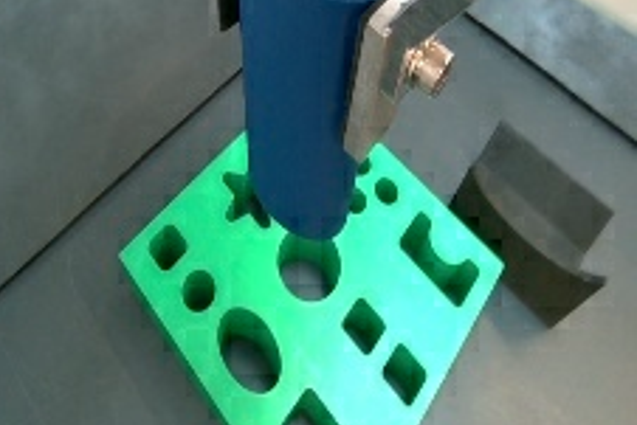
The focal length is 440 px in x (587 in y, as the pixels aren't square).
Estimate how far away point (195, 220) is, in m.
0.380
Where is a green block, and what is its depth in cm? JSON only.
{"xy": [356, 367], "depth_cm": 33.1}
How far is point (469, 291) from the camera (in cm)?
36.9
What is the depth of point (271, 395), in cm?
31.9
